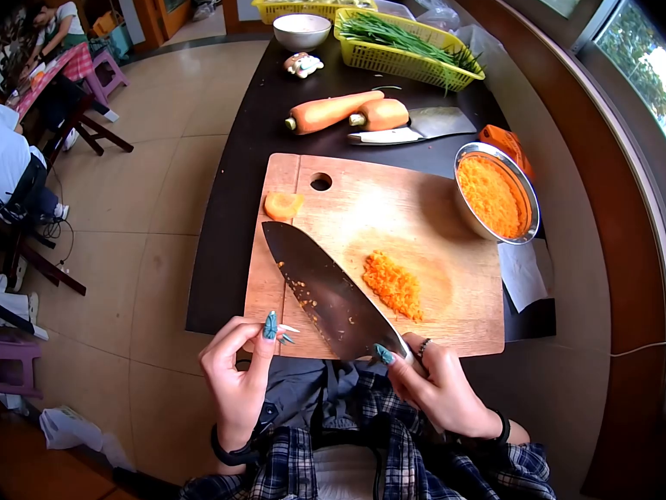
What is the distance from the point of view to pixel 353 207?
0.33m

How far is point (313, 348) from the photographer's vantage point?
273mm

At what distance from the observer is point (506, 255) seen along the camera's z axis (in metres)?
0.36

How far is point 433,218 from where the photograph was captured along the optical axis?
0.34m

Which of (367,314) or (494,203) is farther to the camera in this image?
(494,203)

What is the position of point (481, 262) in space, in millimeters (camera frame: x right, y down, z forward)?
(214, 16, 339)

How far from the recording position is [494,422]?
0.20 metres

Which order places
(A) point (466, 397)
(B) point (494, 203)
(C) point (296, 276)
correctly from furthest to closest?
(B) point (494, 203), (C) point (296, 276), (A) point (466, 397)

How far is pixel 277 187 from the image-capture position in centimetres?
33.1

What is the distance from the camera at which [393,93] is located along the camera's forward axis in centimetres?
46.2

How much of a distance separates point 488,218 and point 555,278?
23.0cm

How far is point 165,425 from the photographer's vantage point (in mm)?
827

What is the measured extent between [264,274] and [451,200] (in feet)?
0.92

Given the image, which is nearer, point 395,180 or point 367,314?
point 367,314

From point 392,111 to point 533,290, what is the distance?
0.37m

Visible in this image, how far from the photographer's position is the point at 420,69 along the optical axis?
44.4cm

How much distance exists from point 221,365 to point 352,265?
0.599 ft

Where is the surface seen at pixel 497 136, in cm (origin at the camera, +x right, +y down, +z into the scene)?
(31.4, -22.1, 40.0)

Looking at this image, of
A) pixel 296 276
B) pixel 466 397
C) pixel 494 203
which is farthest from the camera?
pixel 494 203

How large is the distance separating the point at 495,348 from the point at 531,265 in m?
0.17

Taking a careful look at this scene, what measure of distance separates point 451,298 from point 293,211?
0.23m

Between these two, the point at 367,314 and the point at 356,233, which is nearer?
the point at 367,314

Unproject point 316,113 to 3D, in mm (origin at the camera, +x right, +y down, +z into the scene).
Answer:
(-22, -200, 350)
